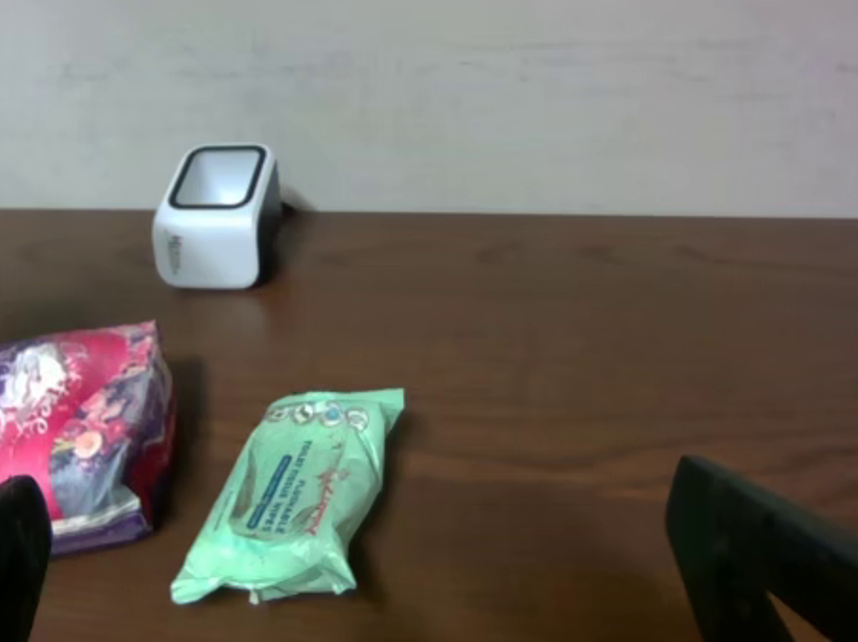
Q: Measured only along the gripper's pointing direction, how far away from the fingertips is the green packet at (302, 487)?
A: It's 14.7 centimeters.
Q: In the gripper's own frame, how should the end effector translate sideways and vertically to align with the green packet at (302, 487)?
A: The gripper should go 2.0 centimeters left and 12.4 centimeters down.
